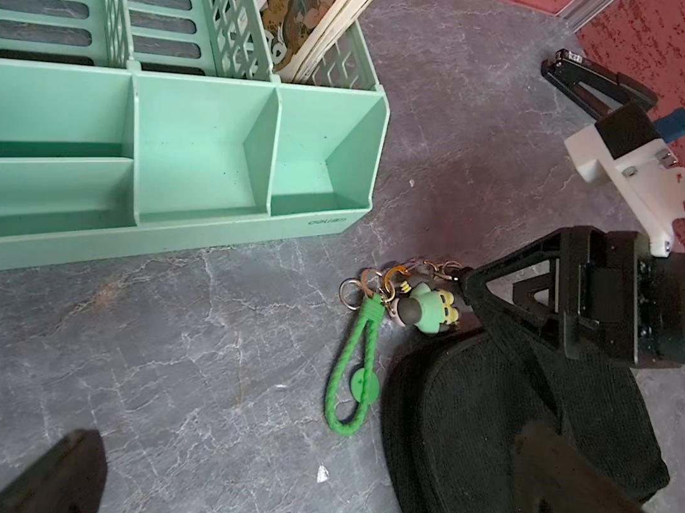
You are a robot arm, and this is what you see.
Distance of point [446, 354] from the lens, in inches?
around 12 in
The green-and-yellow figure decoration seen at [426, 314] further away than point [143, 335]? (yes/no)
yes
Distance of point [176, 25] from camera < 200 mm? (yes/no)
no
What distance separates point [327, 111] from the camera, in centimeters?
around 29 cm
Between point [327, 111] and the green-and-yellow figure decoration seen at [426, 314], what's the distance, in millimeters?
around 160 mm
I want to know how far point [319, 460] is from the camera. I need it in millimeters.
around 286 mm
